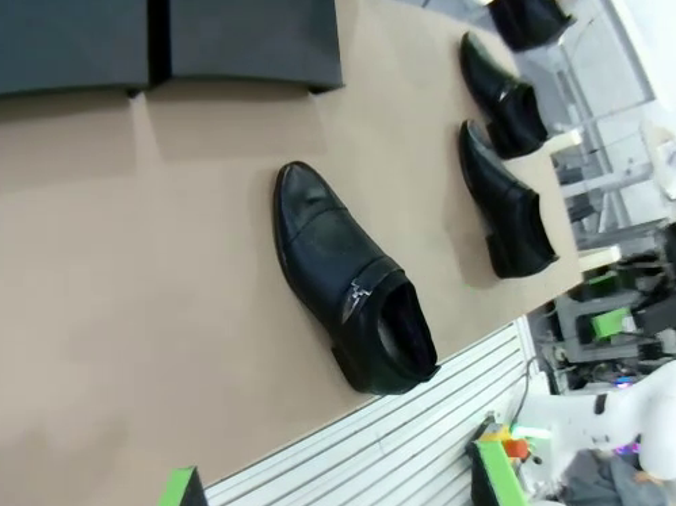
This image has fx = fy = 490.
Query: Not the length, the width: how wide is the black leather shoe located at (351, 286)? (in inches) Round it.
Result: ~4 in
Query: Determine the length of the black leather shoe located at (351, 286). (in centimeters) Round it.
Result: ~27 cm
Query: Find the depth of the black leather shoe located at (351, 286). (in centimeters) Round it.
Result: ~49 cm
